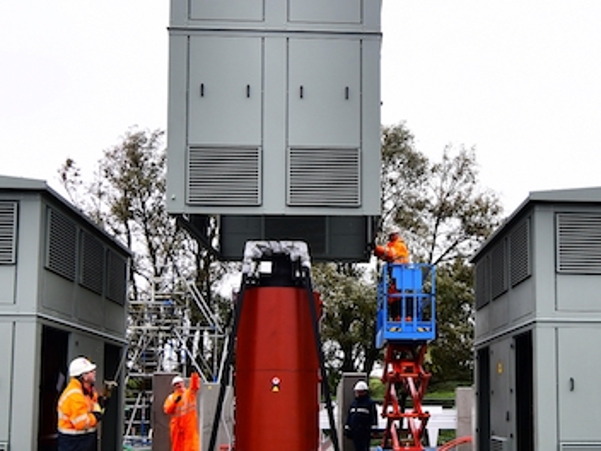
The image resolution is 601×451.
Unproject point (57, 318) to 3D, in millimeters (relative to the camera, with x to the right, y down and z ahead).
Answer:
(-3045, 1179, 13723)

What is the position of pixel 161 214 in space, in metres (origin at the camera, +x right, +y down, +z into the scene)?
(-4.14, -0.32, 32.54)

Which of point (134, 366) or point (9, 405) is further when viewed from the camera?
point (134, 366)

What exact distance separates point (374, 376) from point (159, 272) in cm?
941

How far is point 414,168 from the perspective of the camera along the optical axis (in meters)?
34.5

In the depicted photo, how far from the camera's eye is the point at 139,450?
92.6ft

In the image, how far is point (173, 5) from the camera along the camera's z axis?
13.6 meters

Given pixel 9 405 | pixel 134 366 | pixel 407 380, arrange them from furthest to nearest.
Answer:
1. pixel 134 366
2. pixel 407 380
3. pixel 9 405

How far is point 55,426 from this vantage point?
51.8 feet

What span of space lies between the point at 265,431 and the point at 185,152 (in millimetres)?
3546

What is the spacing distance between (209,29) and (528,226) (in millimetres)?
4722

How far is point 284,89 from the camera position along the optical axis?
13.5 meters

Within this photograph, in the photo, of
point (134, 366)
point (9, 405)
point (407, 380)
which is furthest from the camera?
point (134, 366)

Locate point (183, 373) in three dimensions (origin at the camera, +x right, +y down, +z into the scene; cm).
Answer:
(-303, 388, 2819)

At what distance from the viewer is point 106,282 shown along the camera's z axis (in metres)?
16.5

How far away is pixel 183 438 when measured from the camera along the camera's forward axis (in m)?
17.5

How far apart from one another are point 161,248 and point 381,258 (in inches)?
732

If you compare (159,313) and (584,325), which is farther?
(159,313)

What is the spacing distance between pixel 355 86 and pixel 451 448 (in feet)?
46.1

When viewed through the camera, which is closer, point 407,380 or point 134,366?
point 407,380

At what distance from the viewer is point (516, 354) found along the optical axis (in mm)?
14699

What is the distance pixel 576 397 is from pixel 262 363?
3823 mm

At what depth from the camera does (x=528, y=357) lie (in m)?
15.3
